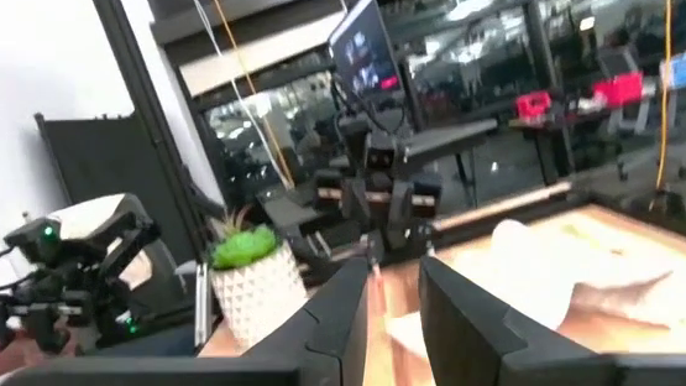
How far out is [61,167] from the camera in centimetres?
289.6

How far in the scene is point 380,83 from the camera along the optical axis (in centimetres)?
144.4

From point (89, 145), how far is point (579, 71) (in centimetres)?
425.6

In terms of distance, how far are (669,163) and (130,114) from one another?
462.2 cm

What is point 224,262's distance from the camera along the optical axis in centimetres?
60.2

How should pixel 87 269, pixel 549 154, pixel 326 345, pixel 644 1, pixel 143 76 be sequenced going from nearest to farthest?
1. pixel 326 345
2. pixel 143 76
3. pixel 87 269
4. pixel 549 154
5. pixel 644 1

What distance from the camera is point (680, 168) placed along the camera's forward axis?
318.2cm

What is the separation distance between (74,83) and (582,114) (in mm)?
3718

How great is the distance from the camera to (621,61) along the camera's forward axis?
279.6 cm

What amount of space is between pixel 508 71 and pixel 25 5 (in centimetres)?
404.3

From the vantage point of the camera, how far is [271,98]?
385.0cm

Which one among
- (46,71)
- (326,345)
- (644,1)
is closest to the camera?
(326,345)

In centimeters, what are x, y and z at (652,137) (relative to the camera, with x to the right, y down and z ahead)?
(284.1, -50.7, 356.4)

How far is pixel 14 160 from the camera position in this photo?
278.4cm

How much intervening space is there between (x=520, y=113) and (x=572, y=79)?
4.642 ft

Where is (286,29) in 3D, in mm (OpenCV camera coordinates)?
(-511, -1486, 3715)

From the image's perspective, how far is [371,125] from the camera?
624mm

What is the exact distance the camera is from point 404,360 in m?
0.459

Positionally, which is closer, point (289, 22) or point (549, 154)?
point (549, 154)

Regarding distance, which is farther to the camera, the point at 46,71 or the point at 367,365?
the point at 46,71

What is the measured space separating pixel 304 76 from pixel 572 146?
2598 millimetres

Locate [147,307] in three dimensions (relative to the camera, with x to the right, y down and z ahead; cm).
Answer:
(-43.9, 25.8, 91.5)

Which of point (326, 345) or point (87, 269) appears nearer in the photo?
point (326, 345)
